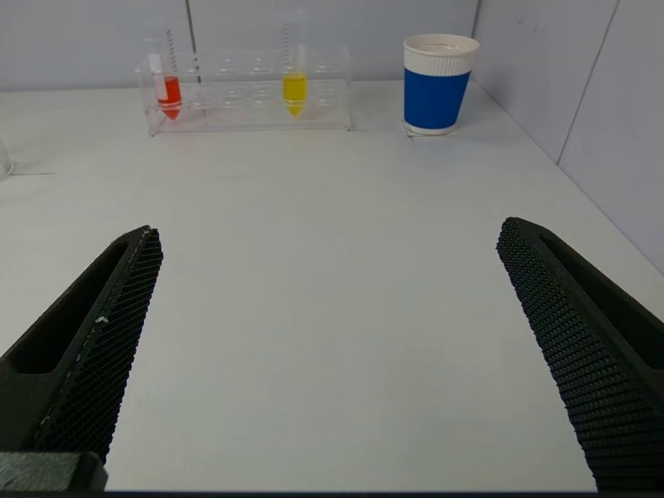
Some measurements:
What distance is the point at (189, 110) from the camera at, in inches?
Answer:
The point at (189, 110) sits about 21.9 inches away.
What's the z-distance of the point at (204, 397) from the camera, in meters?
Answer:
The camera is 0.241 meters from the point at (204, 397).
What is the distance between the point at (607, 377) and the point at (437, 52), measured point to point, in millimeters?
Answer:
approx 432 millimeters
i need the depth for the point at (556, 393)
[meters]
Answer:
Depth: 0.250 meters.
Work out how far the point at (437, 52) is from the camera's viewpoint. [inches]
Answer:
The point at (437, 52) sits about 17.8 inches away.
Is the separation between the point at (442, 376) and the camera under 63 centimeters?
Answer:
Yep
